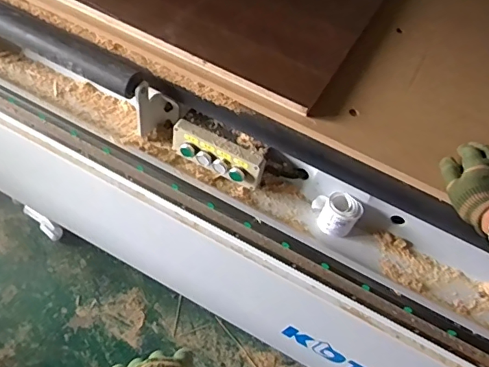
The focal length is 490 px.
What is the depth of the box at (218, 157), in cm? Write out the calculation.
Edge pixels: (173, 133), (262, 175)
Actual span ≈ 17.3 cm
Apparent span = √((262 - 173)² + (175 - 133)²) = 98 px
Depth = focal length × actual span / apparent span = 490 × 17.3 / 98 = 86.5 cm
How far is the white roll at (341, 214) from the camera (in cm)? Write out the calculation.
Edge pixels: (312, 208), (363, 208)
Actual span ≈ 8.8 cm
Apparent span = 363 - 312 = 51 px
Depth = focal length × actual span / apparent span = 490 × 8.8 / 51 = 84.5 cm
